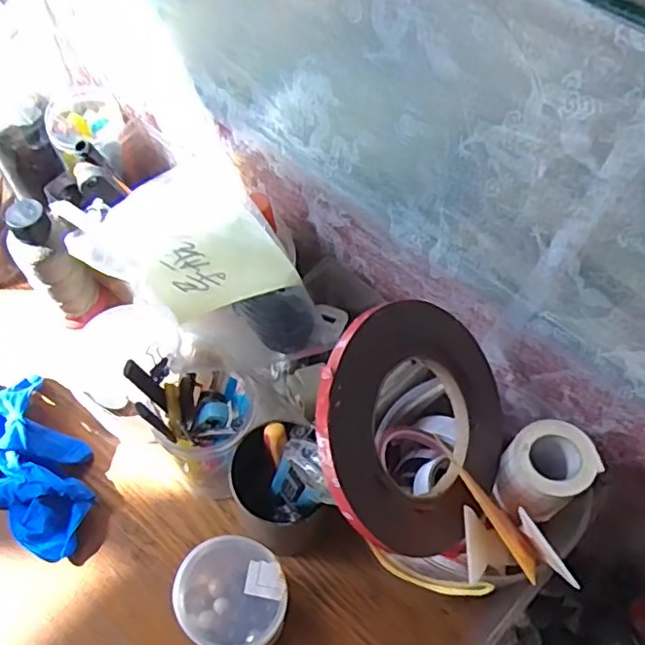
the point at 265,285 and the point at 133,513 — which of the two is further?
the point at 133,513

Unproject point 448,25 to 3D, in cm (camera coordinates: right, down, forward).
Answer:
(5.5, -13.2, 30.4)

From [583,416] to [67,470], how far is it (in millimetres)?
374

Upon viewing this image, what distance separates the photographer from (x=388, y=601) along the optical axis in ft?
1.45

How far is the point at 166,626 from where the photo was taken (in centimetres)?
41.9

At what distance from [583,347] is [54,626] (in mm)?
400

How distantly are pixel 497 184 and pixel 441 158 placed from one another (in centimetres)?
3.4

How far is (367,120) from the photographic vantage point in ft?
1.21

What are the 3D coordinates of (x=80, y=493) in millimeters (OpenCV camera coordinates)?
(-188, 132, 450)

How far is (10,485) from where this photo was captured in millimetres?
436

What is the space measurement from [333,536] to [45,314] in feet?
1.04

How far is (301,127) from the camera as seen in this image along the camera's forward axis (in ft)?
1.34

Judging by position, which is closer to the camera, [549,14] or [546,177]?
[549,14]

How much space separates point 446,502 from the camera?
0.34 metres

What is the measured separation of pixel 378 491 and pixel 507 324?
0.14m

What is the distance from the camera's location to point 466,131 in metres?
0.33

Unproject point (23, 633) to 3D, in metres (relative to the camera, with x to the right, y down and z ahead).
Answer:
(-0.219, 0.229, 0.411)

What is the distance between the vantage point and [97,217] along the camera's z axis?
458 millimetres

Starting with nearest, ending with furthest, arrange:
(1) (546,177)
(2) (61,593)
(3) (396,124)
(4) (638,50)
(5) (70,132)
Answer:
(4) (638,50), (1) (546,177), (3) (396,124), (2) (61,593), (5) (70,132)

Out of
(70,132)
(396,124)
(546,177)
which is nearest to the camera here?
(546,177)

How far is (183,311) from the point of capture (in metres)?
0.36

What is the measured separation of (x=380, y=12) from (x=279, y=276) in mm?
148
